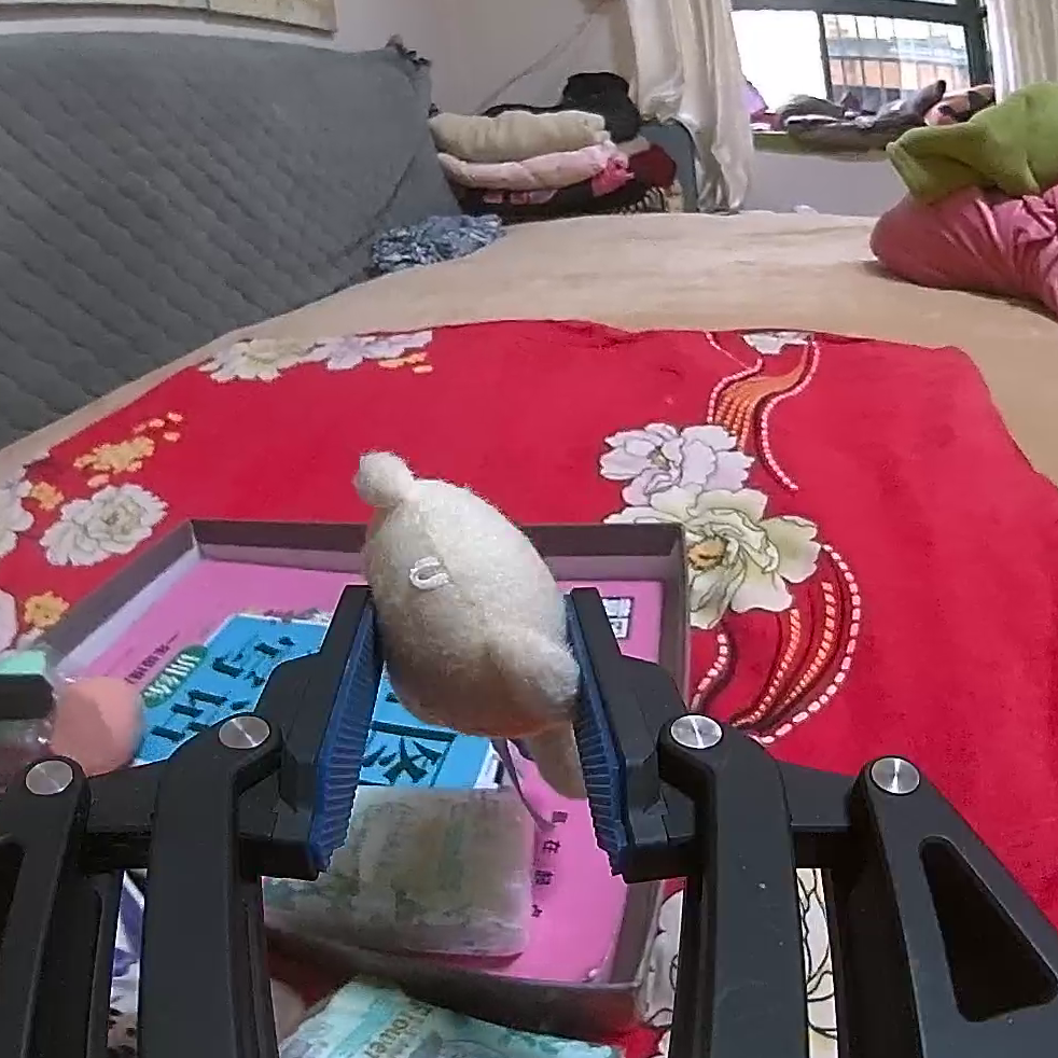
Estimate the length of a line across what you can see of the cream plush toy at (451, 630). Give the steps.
Physical size ≈ 3.0 cm
Opposite edges: (383, 646), (563, 605)
Apparent size = √((563 − 383)² + (646 − 605)²) = 185 px
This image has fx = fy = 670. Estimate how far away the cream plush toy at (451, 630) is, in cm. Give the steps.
Depth = focal length × physical size / apparent size = 670 × 3.0 / 185 = 10.9 cm
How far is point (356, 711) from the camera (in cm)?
9.1
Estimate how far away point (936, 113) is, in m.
2.049
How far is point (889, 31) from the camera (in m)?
2.506
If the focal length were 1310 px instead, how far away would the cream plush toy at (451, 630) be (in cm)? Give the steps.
Depth = focal length × physical size / apparent size = 1310 × 3.0 / 185 = 21.2 cm
